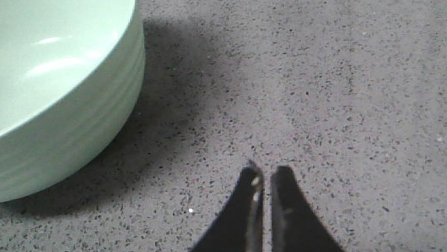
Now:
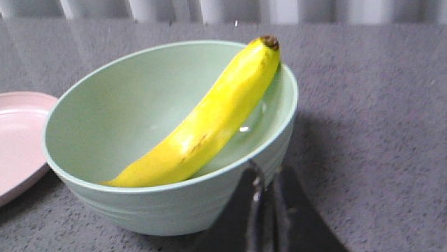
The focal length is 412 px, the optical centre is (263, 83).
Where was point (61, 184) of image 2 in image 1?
out of view
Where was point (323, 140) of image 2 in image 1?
[197, 45]
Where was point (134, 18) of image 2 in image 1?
out of view
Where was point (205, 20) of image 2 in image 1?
out of view
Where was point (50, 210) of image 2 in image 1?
out of view
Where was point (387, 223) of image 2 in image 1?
[271, 112]
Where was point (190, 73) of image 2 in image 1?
[12, 3]
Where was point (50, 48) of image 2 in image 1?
out of view
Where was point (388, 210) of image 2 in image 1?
[271, 99]
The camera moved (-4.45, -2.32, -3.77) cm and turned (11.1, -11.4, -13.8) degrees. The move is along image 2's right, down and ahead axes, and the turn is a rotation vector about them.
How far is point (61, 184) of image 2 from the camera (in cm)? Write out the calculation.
Match in image 1: out of view, so can't triangulate
Depth: about 38.7 cm
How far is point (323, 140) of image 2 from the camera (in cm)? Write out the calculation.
Match in image 1: (197, 45)
Lens distortion: small
With the camera's turn undone = (197, 45) rotated by (-11.1, 11.4, 13.8) degrees = (280, 120)
Parallax in x = 280 - 323 = -43 px
Pixels from centre = 280 - 263 = 17 px
Depth = (focal length * move right - pixels from centre * move ahead) / parallax = (412 * (-4.45) - 17 * (-3.77)) / (-43) = (-1833.4 - (-64.09)) / (-43) = -1769.31 / (-43) = 41.1 cm
